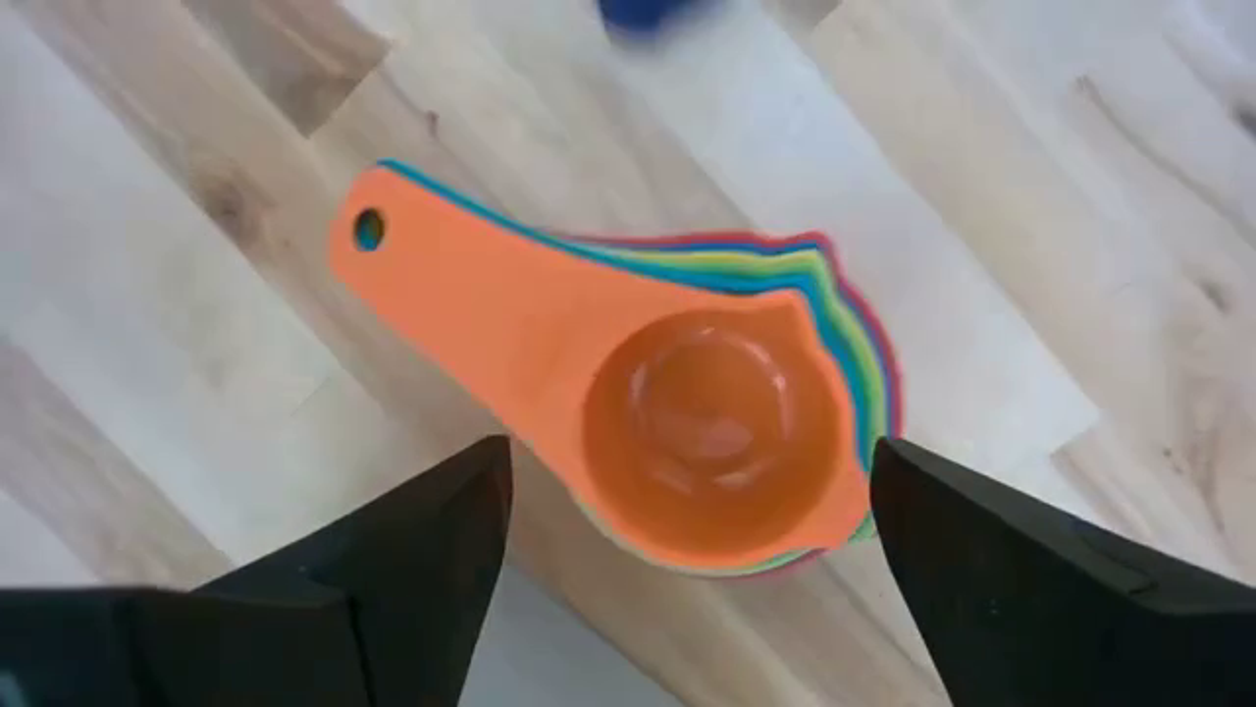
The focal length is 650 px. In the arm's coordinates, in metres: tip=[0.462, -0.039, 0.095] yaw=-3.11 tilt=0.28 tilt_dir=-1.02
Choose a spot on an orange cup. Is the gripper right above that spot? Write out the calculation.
Orange cup: pixel (664, 383)
Where the gripper would land: (706, 417)
Error right in the picture ≈ -0.010 m
Error up in the picture ≈ 0.008 m
Picture right, in the arm's axes = (cos(yaw), sin(yaw)) = (cos(-3.11), sin(-3.11)) = (-1.000, -0.032)
Picture up, in the arm's axes = (-sin(yaw), cos(yaw)) = (0.032, -1.000)
Move = error right × picture right + error up × picture up = -0.010 × (-1.000, -0.032) + 0.008 × (0.032, -1.000) = (0.010, -0.008) m
Goal = tip + move = (0.462, -0.039) + (0.010, -0.008) = (0.472, -0.047) m
Length of the move = √(0.010² + (-0.008)²) = 0.013 m
Lined up (within 0.02 m)? 0.013 < 0.02, so yes
